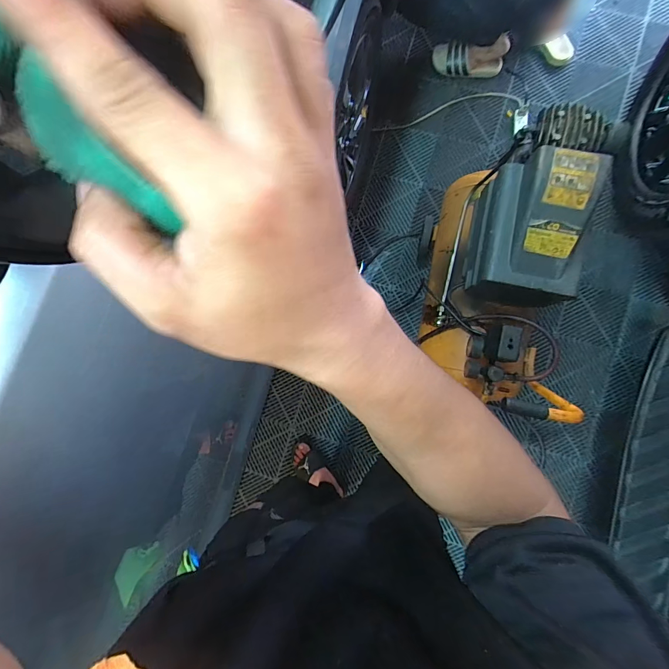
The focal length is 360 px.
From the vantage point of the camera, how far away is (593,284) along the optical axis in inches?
50.47

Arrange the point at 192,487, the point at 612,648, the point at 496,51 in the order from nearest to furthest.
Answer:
1. the point at 612,648
2. the point at 192,487
3. the point at 496,51

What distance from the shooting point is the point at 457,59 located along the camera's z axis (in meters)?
1.24

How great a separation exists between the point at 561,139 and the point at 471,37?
30.74 inches

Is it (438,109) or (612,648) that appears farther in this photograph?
(438,109)

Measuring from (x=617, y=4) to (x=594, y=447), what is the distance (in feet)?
4.93

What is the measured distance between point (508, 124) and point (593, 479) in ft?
3.96

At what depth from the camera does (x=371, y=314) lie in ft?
0.58

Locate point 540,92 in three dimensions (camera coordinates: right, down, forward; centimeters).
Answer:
(70.9, -83.5, 125.0)

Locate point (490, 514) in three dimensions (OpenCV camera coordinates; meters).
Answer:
(0.105, 0.121, 0.243)

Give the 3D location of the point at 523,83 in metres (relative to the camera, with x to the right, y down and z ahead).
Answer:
(0.661, -0.880, 1.270)

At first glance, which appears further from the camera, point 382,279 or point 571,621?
point 382,279

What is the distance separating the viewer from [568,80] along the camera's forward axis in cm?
126.8

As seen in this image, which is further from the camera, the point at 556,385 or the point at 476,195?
the point at 556,385

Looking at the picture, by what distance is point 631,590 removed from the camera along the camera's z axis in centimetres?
22.4

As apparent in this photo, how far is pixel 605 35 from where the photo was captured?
4.165 feet

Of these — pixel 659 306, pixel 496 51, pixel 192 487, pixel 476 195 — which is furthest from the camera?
pixel 496 51

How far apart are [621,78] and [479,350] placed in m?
1.23

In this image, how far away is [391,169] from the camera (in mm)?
1302

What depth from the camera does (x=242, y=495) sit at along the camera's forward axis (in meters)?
1.28

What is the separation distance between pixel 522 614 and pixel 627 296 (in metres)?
1.30

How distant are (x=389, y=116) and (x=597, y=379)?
1.14 m

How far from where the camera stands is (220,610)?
30.1 cm
